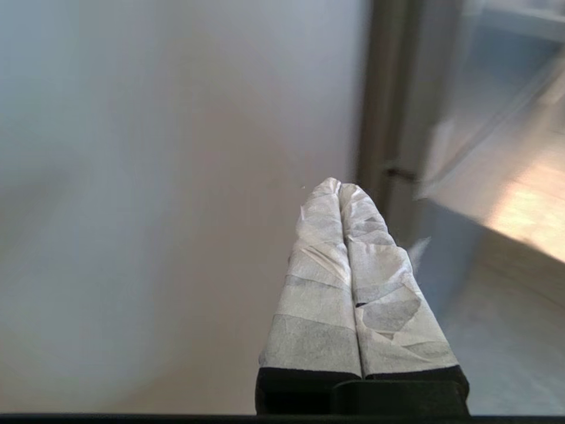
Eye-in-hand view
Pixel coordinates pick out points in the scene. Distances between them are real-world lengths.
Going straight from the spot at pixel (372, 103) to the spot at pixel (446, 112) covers 0.085 metres.
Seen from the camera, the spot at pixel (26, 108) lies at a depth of 0.197 metres.
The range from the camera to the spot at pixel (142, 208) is 0.276 metres.
